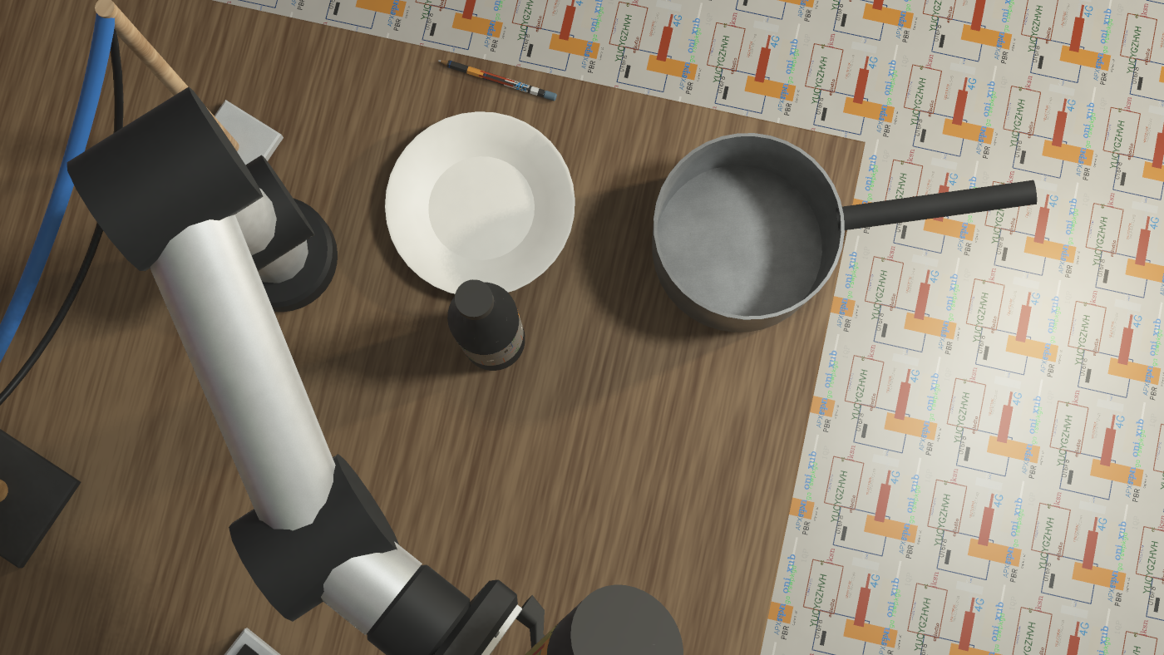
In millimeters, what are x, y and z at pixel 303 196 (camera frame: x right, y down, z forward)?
(-268, -126, 1381)

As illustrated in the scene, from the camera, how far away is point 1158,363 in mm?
2245

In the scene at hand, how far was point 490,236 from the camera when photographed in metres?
1.369

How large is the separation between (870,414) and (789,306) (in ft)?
3.046

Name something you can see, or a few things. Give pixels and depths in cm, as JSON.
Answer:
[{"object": "pencil", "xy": [499, 80], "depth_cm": 138.9}, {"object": "bottle", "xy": [486, 325], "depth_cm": 117.7}]

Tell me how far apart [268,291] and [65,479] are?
0.256 m

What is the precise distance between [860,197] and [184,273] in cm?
156.9

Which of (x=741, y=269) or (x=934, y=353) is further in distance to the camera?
(x=934, y=353)

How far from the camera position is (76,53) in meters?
1.404

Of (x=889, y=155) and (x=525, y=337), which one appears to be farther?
(x=889, y=155)

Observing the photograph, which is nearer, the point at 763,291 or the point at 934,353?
the point at 763,291

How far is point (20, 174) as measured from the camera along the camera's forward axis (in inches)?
54.56

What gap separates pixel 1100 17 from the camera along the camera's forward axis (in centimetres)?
233.0

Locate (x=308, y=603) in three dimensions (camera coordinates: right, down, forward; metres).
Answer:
(-0.187, 0.188, 0.980)

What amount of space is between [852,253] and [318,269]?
3.802ft

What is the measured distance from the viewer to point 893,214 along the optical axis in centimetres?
127.0

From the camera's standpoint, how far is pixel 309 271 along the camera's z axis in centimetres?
133.4

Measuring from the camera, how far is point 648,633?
892mm
